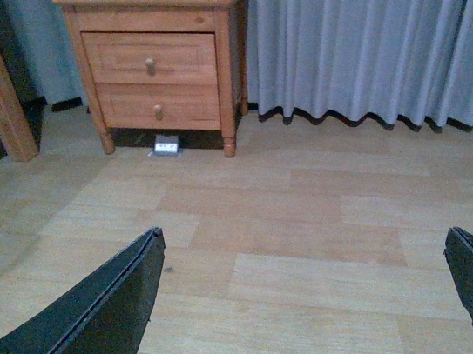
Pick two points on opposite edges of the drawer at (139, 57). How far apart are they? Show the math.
Real size ≈ 36.4 cm
Edges: (88, 57), (215, 59)
Size in the image = √((215 − 88)² + (59 − 57)²) = 127 px
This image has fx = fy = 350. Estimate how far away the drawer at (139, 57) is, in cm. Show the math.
Distance = focal length × real size / size in the image = 350 × 36.4 / 127 = 100.3 cm
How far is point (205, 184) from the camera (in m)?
1.059
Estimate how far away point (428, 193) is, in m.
1.037
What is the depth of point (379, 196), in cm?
102.9
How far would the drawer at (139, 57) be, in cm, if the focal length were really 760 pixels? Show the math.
Distance = focal length × real size / size in the image = 760 × 36.4 / 127 = 217.8 cm
